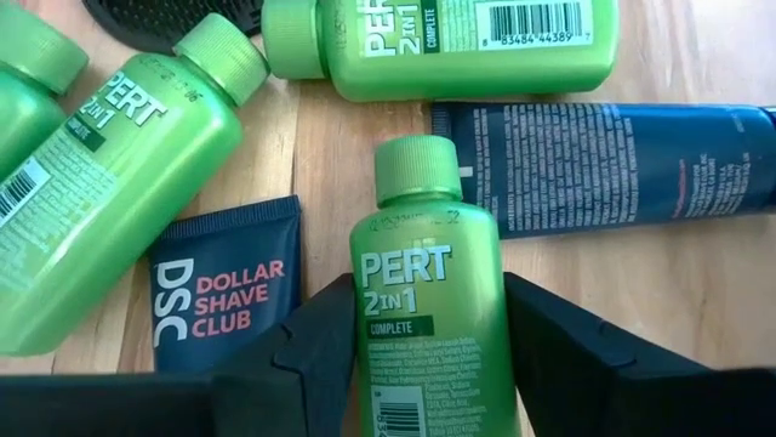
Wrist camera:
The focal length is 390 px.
Input: Align with the dark blue tube at (606,164): left or right?
Output: right
Input: find the forward offset of the dark blue tube at (606,164) from the fingertips along the gripper's pointing direction
(in centimeters)
Output: 0.5
